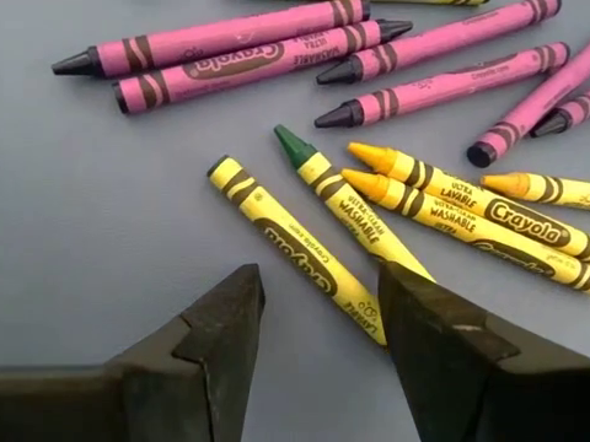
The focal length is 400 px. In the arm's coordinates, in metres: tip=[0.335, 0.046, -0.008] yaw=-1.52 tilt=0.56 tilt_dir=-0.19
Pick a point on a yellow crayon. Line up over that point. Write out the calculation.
Yellow crayon: at (294, 243)
Going straight down, the gripper lands at: (314, 287)
Error right in the image ~ -0.006 m
Error up in the image ~ 0.011 m
Image right, in the arm's axes = (cos(yaw), sin(yaw)) = (cos(-1.52), sin(-1.52)) = (0.051, -0.999)
Image up, in the arm's axes = (-sin(yaw), cos(yaw)) = (0.999, 0.051)
Move = error right * image right + error up * image up = -0.006 * (0.051, -0.999) + 0.011 * (0.999, 0.051) = (0.011, 0.007) m
Goal = tip + move = (0.335, 0.046) + (0.011, 0.007) = (0.346, 0.053) m
Distance to move = sqrt(0.011**2 + 0.007**2) = 0.013 m
Already lined up (within 0.02 m)? 0.013 < 0.02, so yes
